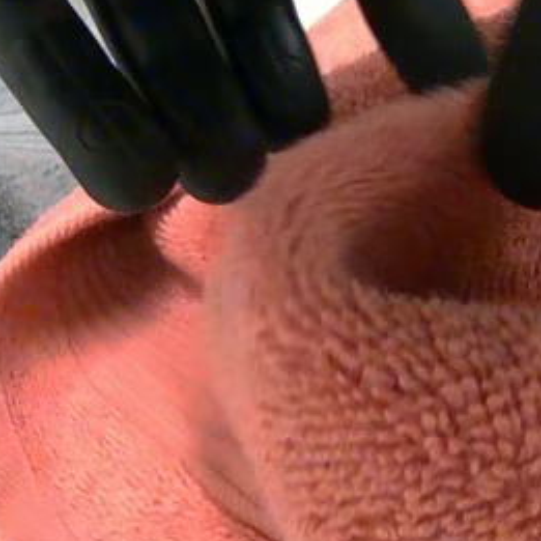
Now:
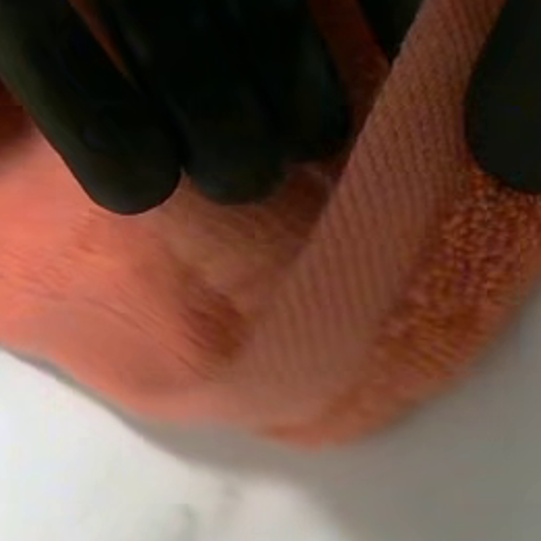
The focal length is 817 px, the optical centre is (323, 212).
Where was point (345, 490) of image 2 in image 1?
out of view
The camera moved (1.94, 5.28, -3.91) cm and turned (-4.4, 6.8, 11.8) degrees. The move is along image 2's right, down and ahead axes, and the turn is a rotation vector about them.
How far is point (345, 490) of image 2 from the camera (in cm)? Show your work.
Match in image 1: out of view, so can't triangulate
Depth ≈ 15.1 cm
